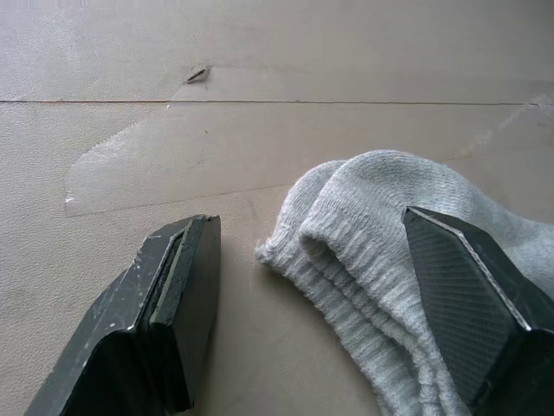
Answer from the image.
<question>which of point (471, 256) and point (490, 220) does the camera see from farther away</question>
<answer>point (490, 220)</answer>
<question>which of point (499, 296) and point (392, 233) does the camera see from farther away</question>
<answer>point (392, 233)</answer>
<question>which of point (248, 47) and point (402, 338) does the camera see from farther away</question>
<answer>point (248, 47)</answer>
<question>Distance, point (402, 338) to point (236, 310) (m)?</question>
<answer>0.046 m</answer>
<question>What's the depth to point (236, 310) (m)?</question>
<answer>0.100 m</answer>
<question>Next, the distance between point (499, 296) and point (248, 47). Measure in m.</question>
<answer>0.147 m</answer>
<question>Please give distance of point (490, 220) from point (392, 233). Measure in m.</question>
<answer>0.057 m</answer>
